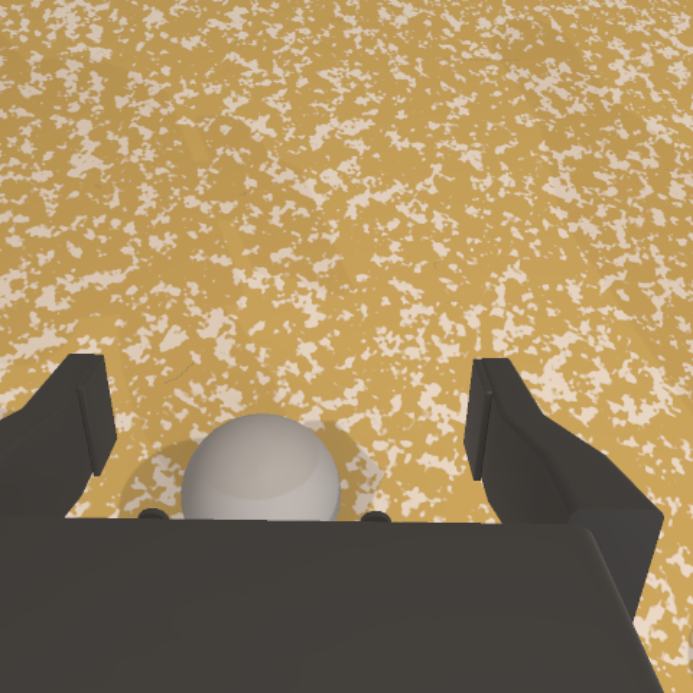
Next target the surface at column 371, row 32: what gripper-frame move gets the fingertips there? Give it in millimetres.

Right 25 mm, then up 68 mm, then forward 168 mm

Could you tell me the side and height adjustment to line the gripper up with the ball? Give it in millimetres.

Left 5 mm, then down 10 mm

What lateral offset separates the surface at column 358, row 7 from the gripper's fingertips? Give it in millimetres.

Right 20 mm

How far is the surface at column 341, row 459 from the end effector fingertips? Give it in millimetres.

43 mm

